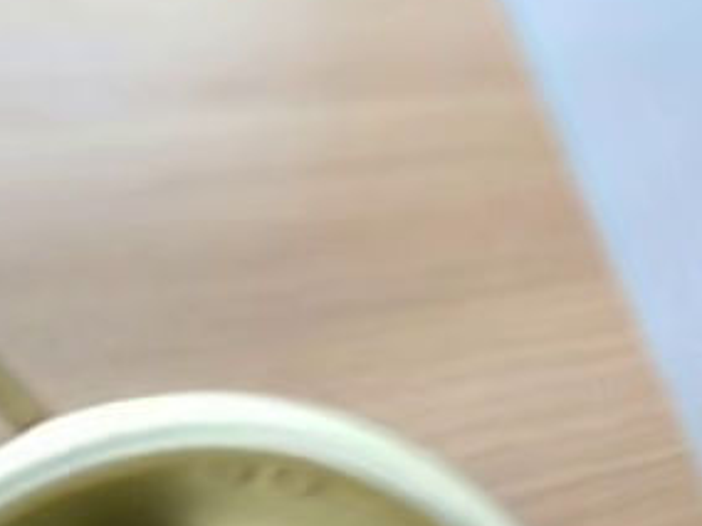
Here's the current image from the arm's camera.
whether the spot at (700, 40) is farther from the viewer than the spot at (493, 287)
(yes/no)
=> no
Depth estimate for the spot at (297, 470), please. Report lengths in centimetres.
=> 21.0
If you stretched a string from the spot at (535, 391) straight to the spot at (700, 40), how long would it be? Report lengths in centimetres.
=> 12.0
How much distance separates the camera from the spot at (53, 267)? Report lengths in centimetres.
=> 29.7
